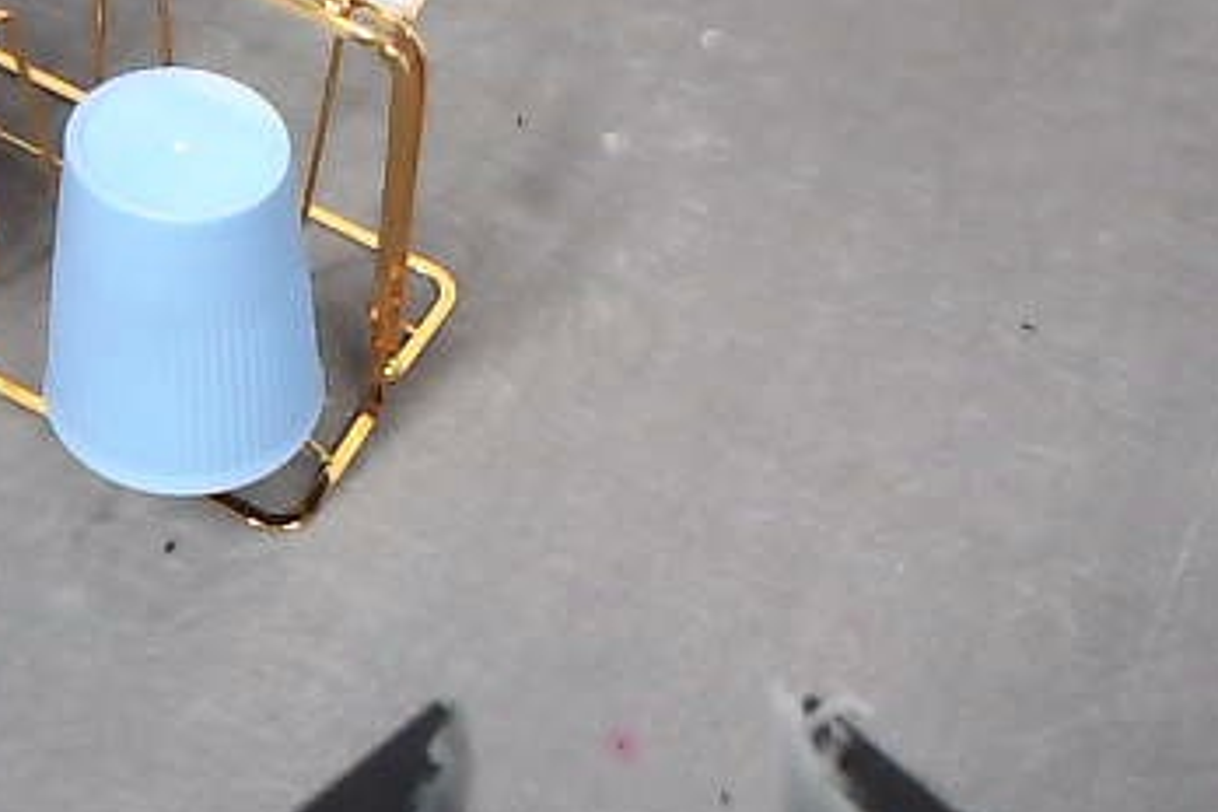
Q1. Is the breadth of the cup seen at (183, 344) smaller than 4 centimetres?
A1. No

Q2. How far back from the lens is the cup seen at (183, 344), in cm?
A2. 42.7 centimetres

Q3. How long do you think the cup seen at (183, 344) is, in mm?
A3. 123 millimetres

